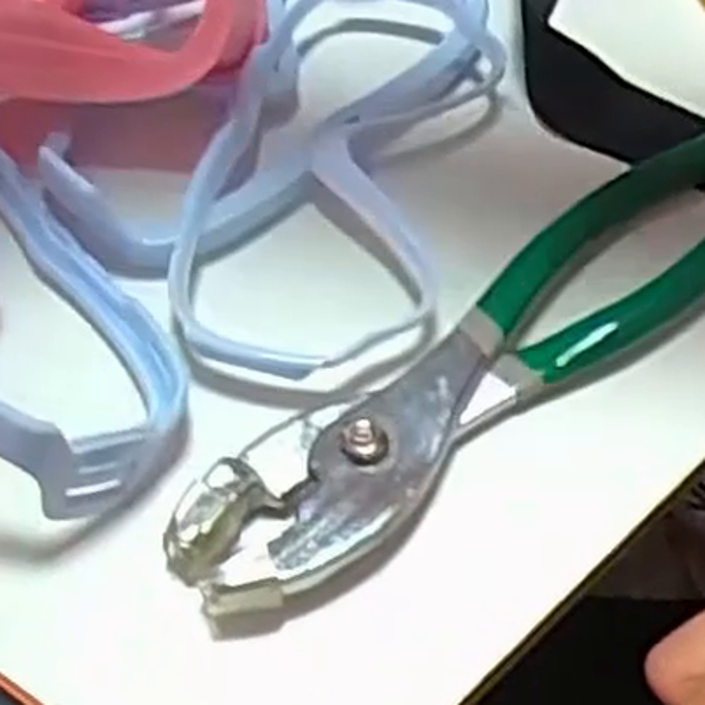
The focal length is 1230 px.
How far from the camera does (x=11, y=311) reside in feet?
1.364

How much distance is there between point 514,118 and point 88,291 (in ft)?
0.450

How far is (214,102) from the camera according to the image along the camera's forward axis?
36.9cm

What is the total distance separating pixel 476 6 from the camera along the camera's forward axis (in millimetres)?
378

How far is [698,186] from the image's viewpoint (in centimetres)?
34.6

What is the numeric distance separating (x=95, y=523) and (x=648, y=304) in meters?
0.149

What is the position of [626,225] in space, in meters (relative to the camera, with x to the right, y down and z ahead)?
(0.075, -0.035, 0.341)

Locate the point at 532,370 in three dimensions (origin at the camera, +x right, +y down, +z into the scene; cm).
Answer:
(4.4, 0.4, 31.0)

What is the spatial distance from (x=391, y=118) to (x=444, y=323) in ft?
0.233

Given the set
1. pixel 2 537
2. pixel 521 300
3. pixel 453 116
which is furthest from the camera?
pixel 453 116

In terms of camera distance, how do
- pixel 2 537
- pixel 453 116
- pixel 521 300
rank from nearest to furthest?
pixel 2 537 < pixel 521 300 < pixel 453 116

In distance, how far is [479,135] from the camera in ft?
1.190

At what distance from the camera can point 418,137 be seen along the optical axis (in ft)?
1.189

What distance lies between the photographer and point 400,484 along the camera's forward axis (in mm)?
287

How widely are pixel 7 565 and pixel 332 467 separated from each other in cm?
8.0

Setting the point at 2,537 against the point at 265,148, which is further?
the point at 265,148

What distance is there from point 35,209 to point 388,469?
0.431ft

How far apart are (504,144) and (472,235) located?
0.135 feet

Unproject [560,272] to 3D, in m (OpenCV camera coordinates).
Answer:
(0.054, -0.021, 0.326)

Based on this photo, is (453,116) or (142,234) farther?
(453,116)

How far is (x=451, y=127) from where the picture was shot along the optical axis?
0.365 meters

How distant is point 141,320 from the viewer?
0.320m

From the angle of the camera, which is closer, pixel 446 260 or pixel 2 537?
pixel 2 537
